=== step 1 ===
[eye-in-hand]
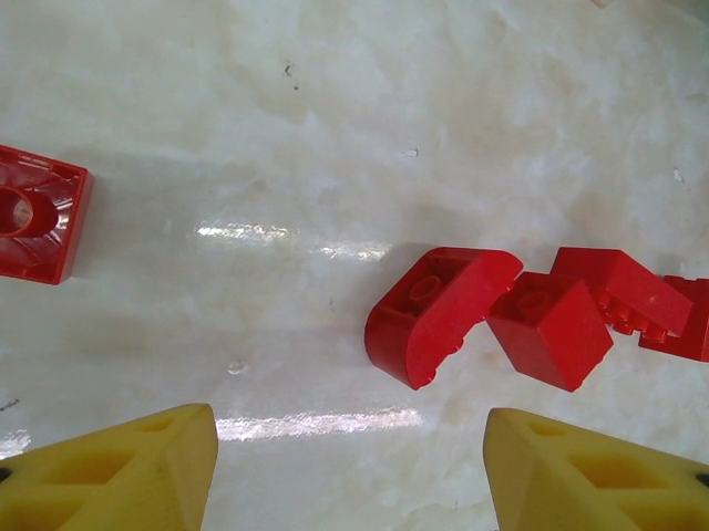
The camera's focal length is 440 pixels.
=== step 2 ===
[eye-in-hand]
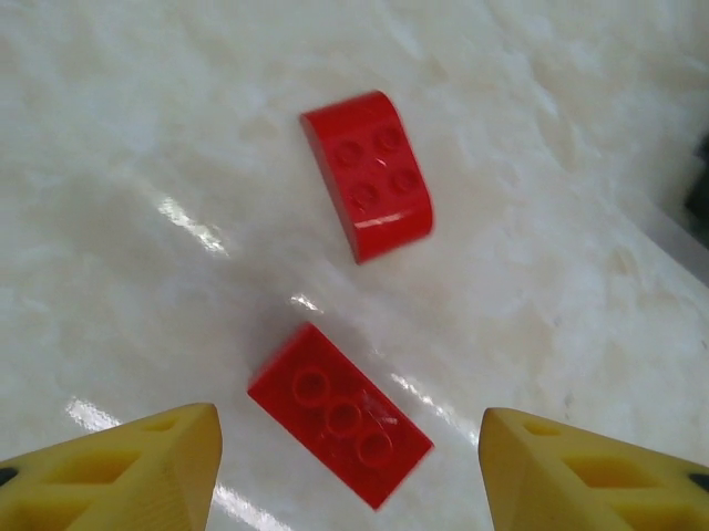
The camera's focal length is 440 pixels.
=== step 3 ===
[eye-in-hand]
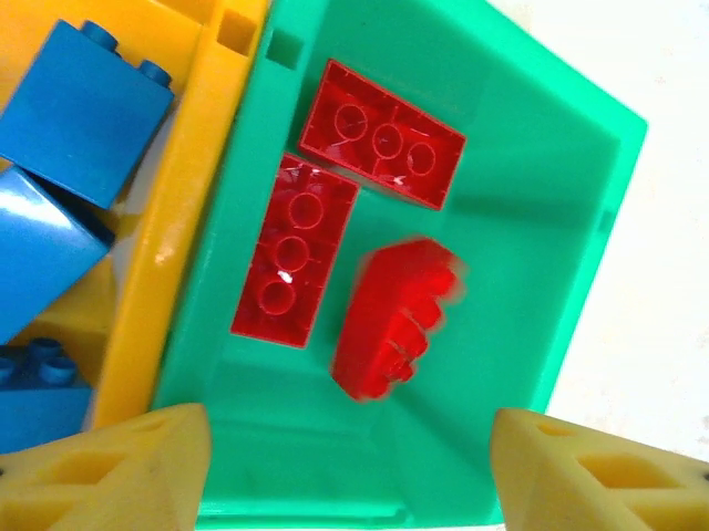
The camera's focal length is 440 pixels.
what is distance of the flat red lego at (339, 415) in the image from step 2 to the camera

Measured from the camera, the flat red lego at (339, 415) in the image from step 2 is 153 mm away.

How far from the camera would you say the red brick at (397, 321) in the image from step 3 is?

Looking through the camera, the red brick at (397, 321) in the image from step 3 is about 152 mm away.

